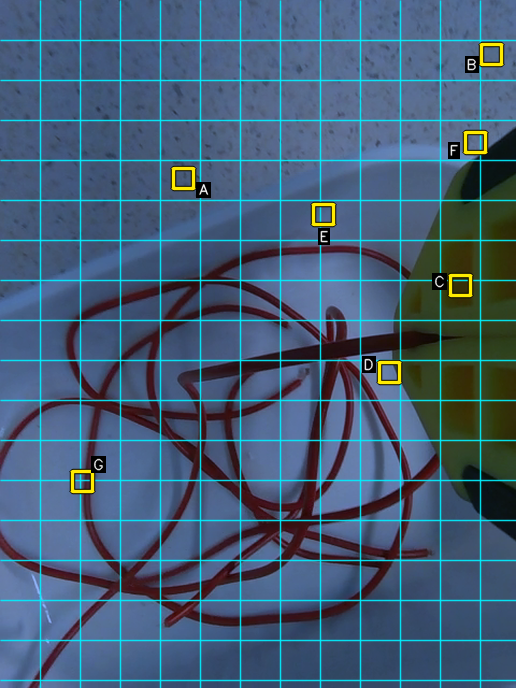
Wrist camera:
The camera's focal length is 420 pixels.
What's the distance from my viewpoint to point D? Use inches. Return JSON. {"answer_in": 7.3}
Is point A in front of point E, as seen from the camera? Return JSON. {"answer": false}
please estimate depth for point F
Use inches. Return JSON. {"answer_in": 7.7}
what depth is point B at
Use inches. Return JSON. {"answer_in": 7.9}
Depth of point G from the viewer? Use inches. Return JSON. {"answer_in": 7.4}
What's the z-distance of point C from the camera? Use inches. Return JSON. {"answer_in": 2.8}
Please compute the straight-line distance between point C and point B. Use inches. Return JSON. {"answer_in": 7.7}
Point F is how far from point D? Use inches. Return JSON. {"answer_in": 4.6}
